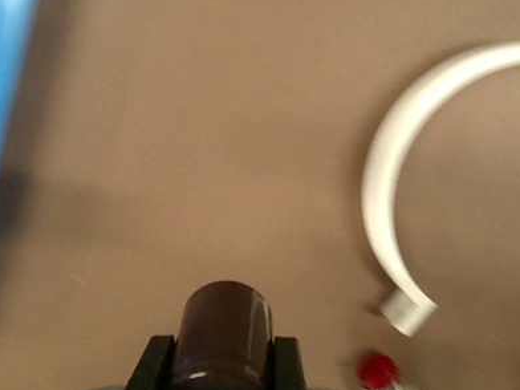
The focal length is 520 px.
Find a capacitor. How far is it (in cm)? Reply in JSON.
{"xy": [223, 361], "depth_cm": 13.3}
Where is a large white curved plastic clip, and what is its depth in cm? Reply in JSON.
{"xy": [386, 162], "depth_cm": 26.9}
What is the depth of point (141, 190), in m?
0.286
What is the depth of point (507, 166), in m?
0.296
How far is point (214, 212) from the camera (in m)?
0.292
